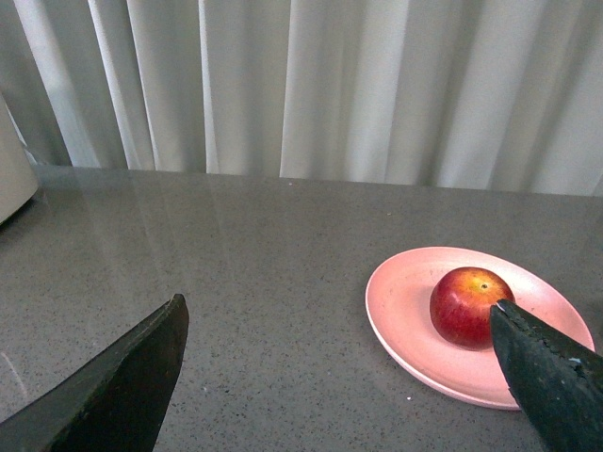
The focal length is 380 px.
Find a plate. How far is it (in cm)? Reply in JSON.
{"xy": [428, 360], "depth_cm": 37.1}
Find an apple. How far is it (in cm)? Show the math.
Position in the image: (464, 296)
Edge pixels: (449, 341), (487, 270)
Apparent span = √((487 - 449)² + (341 - 270)²) = 81 px
Real span ≈ 8.1 cm
Depth = focal length · real span / apparent span = 380 · 8.1 / 81 = 38.0 cm
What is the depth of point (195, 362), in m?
0.37
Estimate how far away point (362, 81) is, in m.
0.65
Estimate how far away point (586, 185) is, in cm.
68.9
